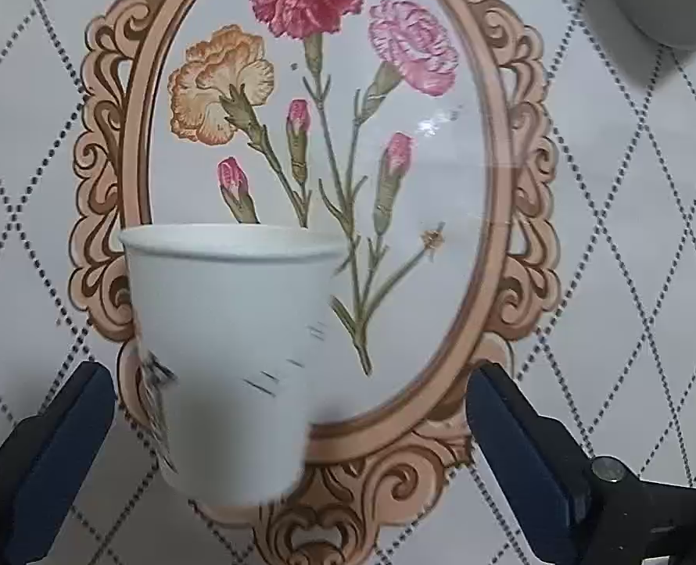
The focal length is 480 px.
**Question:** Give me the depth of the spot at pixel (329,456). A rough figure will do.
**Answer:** 20 cm

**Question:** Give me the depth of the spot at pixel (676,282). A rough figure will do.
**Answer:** 21 cm

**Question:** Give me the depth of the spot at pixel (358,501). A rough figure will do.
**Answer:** 20 cm

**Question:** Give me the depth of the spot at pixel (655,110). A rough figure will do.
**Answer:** 21 cm

